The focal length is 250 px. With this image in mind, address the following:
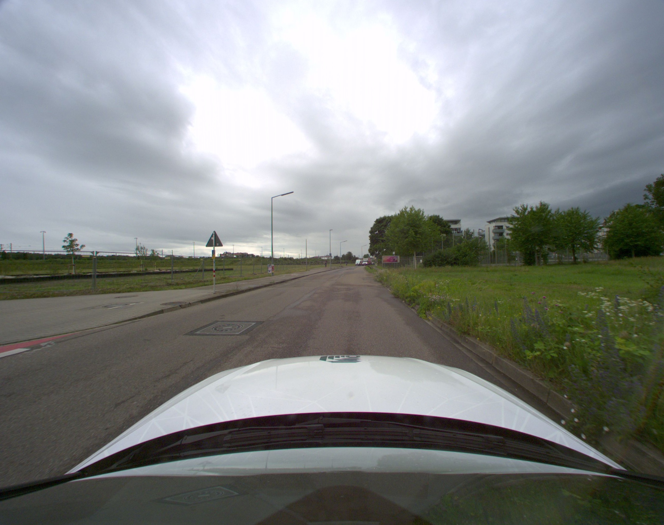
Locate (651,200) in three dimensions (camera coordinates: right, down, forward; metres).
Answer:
(27.27, -5.19, 21.50)

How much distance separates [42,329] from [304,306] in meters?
6.12

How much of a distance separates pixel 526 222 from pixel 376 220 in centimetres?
3806

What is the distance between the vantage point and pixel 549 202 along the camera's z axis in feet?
110

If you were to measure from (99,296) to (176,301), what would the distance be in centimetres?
489

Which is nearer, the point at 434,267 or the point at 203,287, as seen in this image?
the point at 203,287

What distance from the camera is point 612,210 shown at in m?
40.7

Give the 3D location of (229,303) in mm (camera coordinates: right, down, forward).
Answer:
(-3982, 1540, 9205)

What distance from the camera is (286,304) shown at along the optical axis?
8.73m

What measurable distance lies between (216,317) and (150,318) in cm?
181

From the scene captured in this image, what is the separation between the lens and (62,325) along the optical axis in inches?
225

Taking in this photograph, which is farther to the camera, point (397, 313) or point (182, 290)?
point (182, 290)

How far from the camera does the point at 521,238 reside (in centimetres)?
3431

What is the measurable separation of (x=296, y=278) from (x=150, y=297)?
532 inches

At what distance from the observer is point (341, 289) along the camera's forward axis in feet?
43.0

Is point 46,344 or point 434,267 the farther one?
point 434,267

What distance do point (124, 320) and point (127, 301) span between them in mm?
3217

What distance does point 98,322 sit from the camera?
6108 millimetres

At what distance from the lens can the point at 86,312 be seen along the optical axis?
7.04m

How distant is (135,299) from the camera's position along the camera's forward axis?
9.53 meters

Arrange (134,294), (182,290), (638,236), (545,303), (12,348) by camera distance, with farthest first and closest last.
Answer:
(638,236) → (182,290) → (134,294) → (12,348) → (545,303)

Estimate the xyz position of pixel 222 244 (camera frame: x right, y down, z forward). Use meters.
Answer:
(-5.29, -0.77, 11.50)

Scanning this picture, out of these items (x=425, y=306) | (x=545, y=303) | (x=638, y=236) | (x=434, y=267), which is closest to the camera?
(x=545, y=303)
